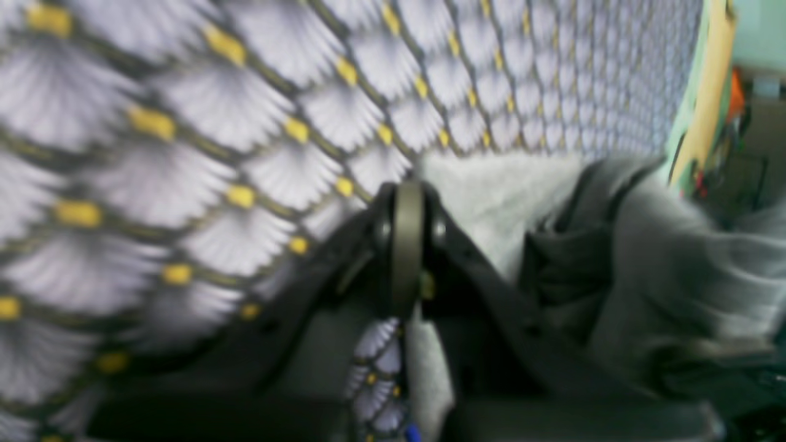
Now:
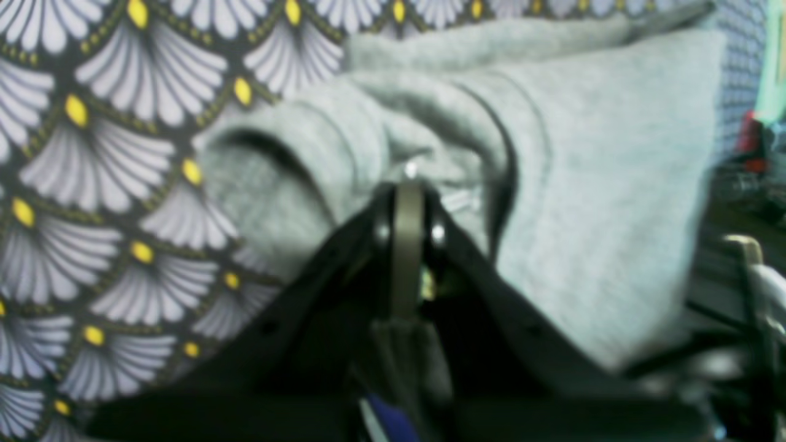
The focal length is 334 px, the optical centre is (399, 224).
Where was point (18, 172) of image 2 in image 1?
[187, 236]
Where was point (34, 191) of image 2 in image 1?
[192, 254]
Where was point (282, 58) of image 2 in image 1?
[375, 162]
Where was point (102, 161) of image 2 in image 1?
[246, 231]
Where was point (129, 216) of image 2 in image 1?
[250, 278]
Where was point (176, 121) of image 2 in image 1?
[301, 203]
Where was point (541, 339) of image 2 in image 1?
on the gripper
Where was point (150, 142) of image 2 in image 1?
[281, 218]
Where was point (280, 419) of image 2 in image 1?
on the gripper
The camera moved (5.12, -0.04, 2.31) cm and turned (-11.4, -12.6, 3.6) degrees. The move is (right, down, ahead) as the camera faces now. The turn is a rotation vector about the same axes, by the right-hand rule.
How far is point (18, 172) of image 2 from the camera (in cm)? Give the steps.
Match in image 1: (187, 236)
Lens distortion: too large to triangulate
Depth: about 7.5 cm
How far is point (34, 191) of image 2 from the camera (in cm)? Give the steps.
Match in image 1: (192, 254)
Lens distortion: too large to triangulate
Depth: about 7.7 cm
